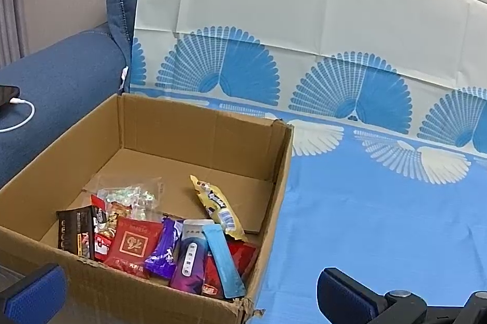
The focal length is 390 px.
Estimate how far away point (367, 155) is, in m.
0.702
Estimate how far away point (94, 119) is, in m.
0.545
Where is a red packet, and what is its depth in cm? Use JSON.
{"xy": [137, 238], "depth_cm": 44.1}
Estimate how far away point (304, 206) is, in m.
0.584
